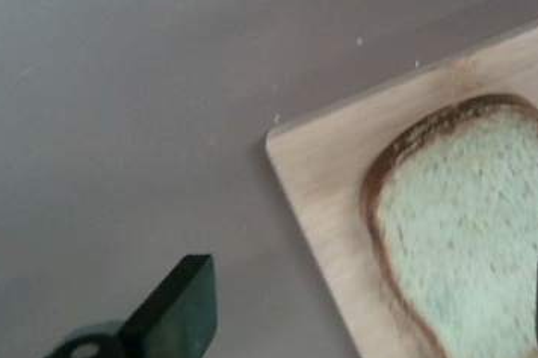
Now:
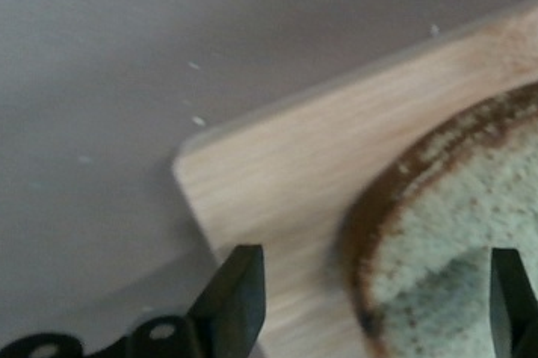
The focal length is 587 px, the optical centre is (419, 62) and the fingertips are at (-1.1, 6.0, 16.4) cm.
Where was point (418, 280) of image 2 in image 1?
[404, 211]
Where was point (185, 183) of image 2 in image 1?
[271, 155]
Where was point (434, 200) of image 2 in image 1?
[412, 165]
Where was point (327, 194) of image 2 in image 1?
[353, 161]
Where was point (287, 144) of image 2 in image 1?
[330, 132]
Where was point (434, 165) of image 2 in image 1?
[413, 145]
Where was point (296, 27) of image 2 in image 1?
[334, 64]
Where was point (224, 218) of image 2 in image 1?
[293, 175]
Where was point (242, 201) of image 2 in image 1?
[304, 165]
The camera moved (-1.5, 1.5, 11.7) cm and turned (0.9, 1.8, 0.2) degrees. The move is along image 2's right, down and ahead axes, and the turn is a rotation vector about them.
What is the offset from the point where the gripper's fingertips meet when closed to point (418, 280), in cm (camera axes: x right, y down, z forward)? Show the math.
Same point in image 1: (404, 211)
Lens distortion: small
Without the rotation = (404, 211) rotated by (-0.9, -1.8, -0.2) degrees = (386, 221)
Parallax in y = 221 - 280 = -59 px
Pixels from centre = 221 - 62 = 159 px
Depth = (focal length * move down - pixels from centre * move ahead) / parallax = (587 * 1.5 - 159 * 11.7) / (-59) = (880.5 - 1860.3) / (-59) = -979.8 / (-59) = 16.6 cm
Right of the camera = (x - centre x) * depth / focal length = (418 - 419) * 16.6 / 587 = 0.0 cm
Down from the camera = (y - centre y) * depth / focal length = (280 - 62) * 16.6 / 587 = 6.2 cm
Offset = (right, down, depth) - fingertips = (0.0, 6.2, 16.6) - (-1.1, 6.0, 16.4) = (1.1, 0.2, 0.2) cm
Between the fingers? yes
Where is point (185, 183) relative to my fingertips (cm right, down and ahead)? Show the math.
Same point in image 1: (271, 155)
Lens distortion: small
Without the rotation = (271, 155) rotated by (-0.9, -1.8, -0.2) degrees = (251, 166)
Parallax in x = 251 - 185 = 66 px
Pixels from centre = 251 - 419 = -168 px
Depth = (focal length * move right - pixels from centre * move ahead) / parallax = (587 * (-1.5) - (-168) * 11.7) / 66 = (-880.5 - (-1965.6)) / 66 = 1085.1 / 66 = 16.4 cm
Right of the camera = (x - centre x) * depth / focal length = (185 - 419) * 16.4 / 587 = -6.5 cm
Down from the camera = (y - centre y) * depth / focal length = (183 - 62) * 16.4 / 587 = 3.4 cm
Offset = (right, down, depth) - fingertips = (-6.5, 3.4, 16.4) - (-1.1, 6.0, 16.4) = (-5.4, -2.6, 0.0) cm
Between the fingers? no
